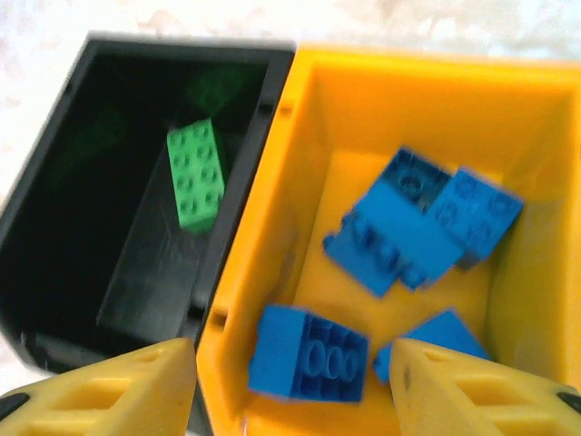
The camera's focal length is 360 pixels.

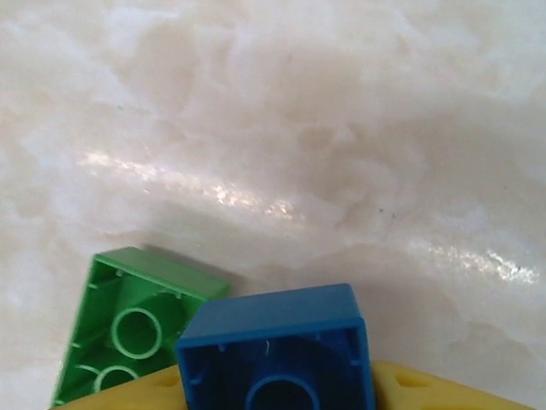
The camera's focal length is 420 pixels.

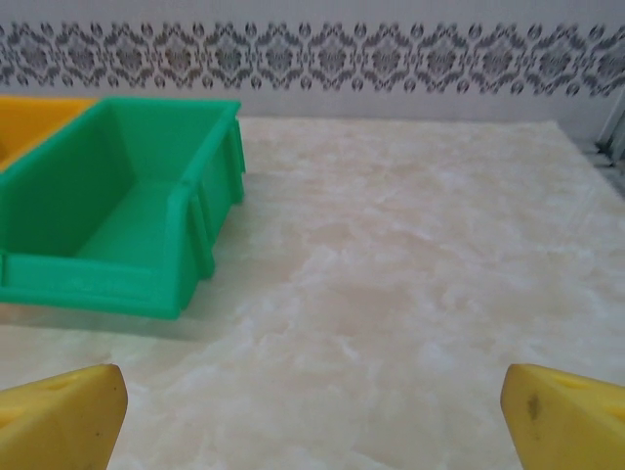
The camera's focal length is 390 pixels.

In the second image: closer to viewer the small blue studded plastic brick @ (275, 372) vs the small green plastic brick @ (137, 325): The small blue studded plastic brick
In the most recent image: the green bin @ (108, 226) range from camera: 31.3 centimeters
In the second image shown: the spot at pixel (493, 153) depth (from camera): 10.9 centimeters
